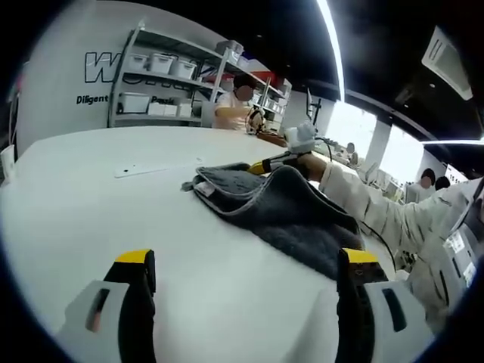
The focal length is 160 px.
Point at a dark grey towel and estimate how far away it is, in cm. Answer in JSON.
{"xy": [280, 207], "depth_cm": 24.6}
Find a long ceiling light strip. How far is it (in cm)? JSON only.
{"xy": [342, 94], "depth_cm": 381.5}
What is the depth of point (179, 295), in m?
0.115
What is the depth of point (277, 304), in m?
0.130
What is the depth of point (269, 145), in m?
1.120
